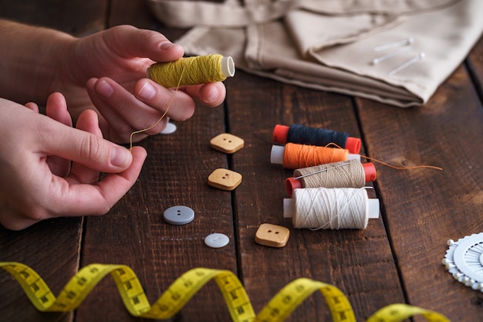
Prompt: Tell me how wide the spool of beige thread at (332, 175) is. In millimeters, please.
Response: I'd put it at 17 mm.

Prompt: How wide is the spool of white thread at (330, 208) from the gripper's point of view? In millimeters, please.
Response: Somewhere near 27 mm.

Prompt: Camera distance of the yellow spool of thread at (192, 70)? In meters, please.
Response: Its depth is about 0.697 m.

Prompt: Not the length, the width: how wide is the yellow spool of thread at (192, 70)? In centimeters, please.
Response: It's about 1.9 cm across.

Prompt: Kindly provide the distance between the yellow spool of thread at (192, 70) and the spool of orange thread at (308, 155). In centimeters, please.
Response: Around 10.8 cm.

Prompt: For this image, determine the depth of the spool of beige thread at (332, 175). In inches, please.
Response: About 27.4 in from the camera.

